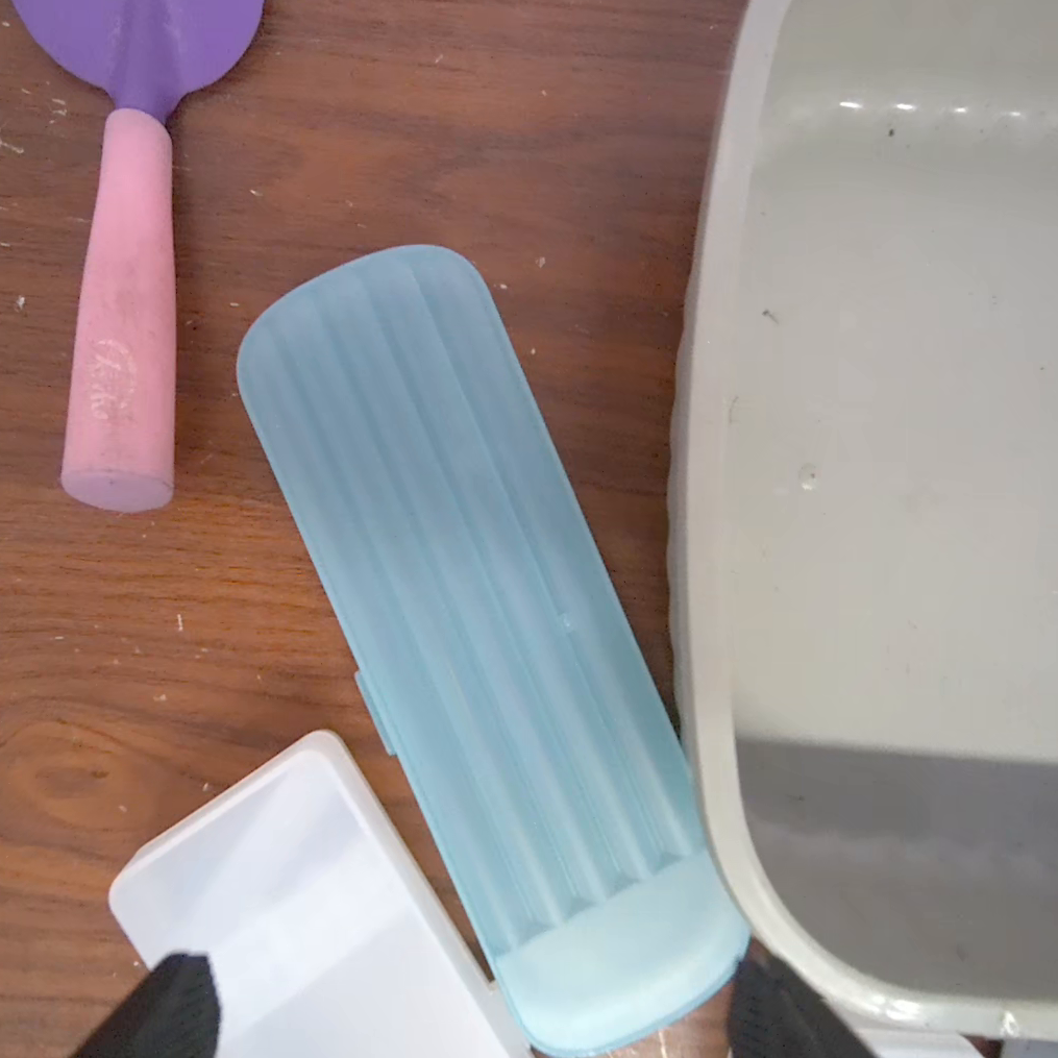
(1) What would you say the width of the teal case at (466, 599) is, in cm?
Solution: 7.9
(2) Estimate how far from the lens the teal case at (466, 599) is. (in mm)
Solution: 206
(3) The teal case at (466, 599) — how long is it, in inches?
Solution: 9.0
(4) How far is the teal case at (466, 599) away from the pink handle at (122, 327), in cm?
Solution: 11.5
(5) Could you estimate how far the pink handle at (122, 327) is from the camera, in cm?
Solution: 18.4
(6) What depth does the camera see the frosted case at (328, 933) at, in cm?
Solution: 19.8
